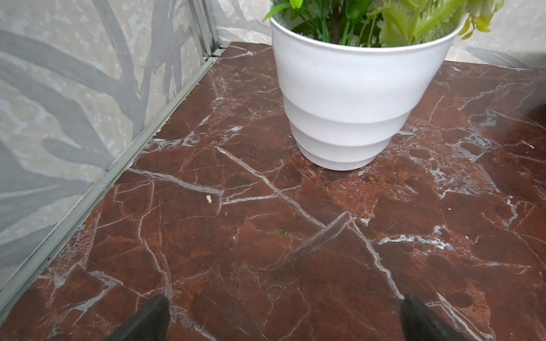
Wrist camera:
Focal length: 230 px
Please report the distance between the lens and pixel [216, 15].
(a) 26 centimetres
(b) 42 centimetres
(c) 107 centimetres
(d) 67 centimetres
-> (b) 42 centimetres
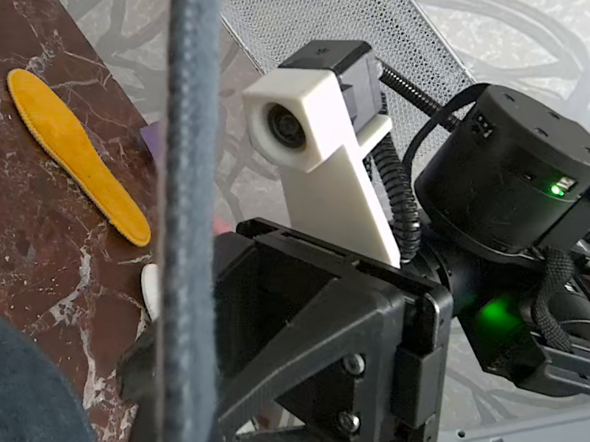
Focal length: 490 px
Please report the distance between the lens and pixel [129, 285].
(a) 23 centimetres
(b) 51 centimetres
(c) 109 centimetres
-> (b) 51 centimetres
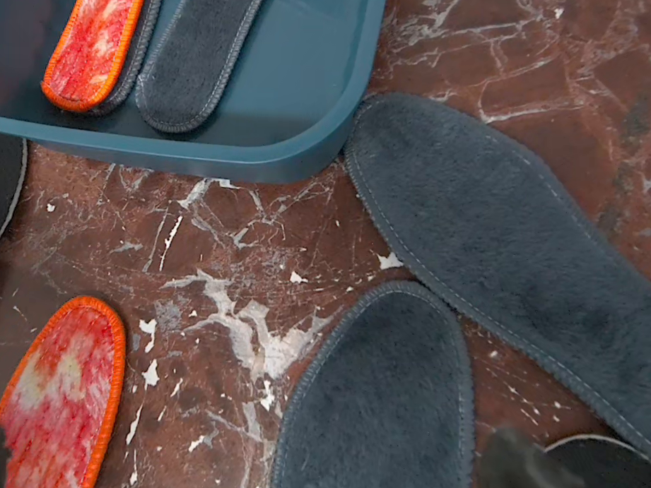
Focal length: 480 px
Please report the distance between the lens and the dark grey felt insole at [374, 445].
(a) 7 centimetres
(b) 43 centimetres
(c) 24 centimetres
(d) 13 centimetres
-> (c) 24 centimetres
